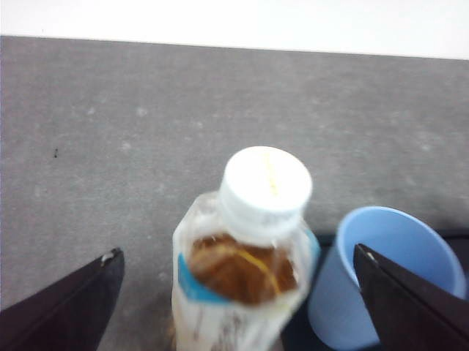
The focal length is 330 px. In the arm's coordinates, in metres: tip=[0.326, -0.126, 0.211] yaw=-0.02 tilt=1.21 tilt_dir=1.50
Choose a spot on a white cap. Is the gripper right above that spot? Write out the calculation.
White cap: at (266, 185)
Spot straight below the gripper: (241, 261)
Error right in the picture ≈ 0.005 m
Error up in the picture ≈ 0.010 m
Picture right, in the arm's axes = (cos(yaw), sin(yaw)) = (cos(-0.02), sin(-0.02)) = (1.000, -0.020)
Picture up, in the arm's axes = (-sin(yaw), cos(yaw)) = (0.020, 1.000)
Move = error right * picture right + error up * picture up = 0.005 * (1.000, -0.020) + 0.010 * (0.020, 1.000) = (0.005, 0.010) m
Target = tip + move = (0.326, -0.126) + (0.005, 0.010) = (0.331, -0.116) m
Length of the move = sqrt(0.005^2 + 0.010^2) = 0.011 m
Lined up (within 0.02 m)? 0.011 < 0.02, so yes
